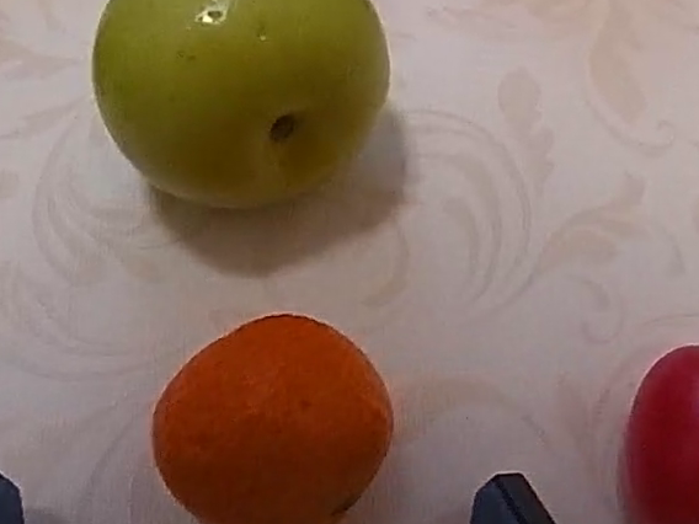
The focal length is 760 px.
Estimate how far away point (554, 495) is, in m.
0.121
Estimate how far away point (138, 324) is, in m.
0.145
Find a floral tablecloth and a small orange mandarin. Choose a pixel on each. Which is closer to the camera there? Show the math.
Floral tablecloth: pixel (611, 140), depth ≈ 15.3 cm
Small orange mandarin: pixel (271, 429), depth ≈ 10.1 cm
Depths: 10.1 < 15.3
Closer to the camera: small orange mandarin
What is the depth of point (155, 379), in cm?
13.9
